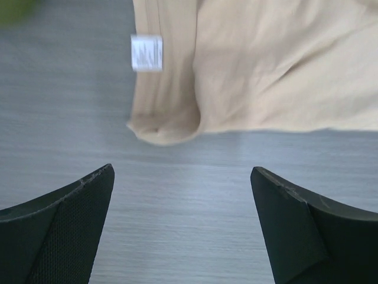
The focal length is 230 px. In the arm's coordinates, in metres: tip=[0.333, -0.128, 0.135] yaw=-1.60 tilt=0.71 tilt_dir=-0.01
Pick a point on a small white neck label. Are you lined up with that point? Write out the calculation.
Small white neck label: pixel (146, 52)
Where the gripper would land if lowered vertically: (186, 142)
Gap right in the picture ≈ -0.043 m
Gap up in the picture ≈ 0.098 m
Picture right, in the arm's axes = (cos(yaw), sin(yaw)) = (cos(-1.60), sin(-1.60)) = (-0.029, -1.000)
Picture up, in the arm's axes = (-sin(yaw), cos(yaw)) = (1.000, -0.029)
Move = gap right · picture right + gap up · picture up = -0.043 · (-0.029, -1.000) + 0.098 · (1.000, -0.029) = (0.099, 0.040) m
Target = tip + move = (0.333, -0.128) + (0.099, 0.040) = (0.432, -0.088) m
Distance to move = √(0.099² + 0.040²) = 0.107 m
Lined up (within 0.02 m)? 0.107 ≥ 0.02, so no
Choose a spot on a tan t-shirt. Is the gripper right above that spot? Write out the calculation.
Tan t-shirt: pixel (266, 71)
Where the gripper would land if lowered vertically: (186, 142)
Gap right in the picture ≈ 0.087 m
Gap up in the picture ≈ 0.080 m
Picture right, in the arm's axes = (cos(yaw), sin(yaw)) = (cos(-1.60), sin(-1.60)) = (-0.029, -1.000)
Picture up, in the arm's axes = (-sin(yaw), cos(yaw)) = (1.000, -0.029)
Move = gap right · picture right + gap up · picture up = 0.087 · (-0.029, -1.000) + 0.080 · (1.000, -0.029) = (0.077, -0.089) m
Target = tip + move = (0.333, -0.128) + (0.077, -0.089) = (0.410, -0.217) m
Distance to move = √(0.077² + (-0.089)²) = 0.118 m
Lined up (within 0.02 m)? 0.118 ≥ 0.02, so no
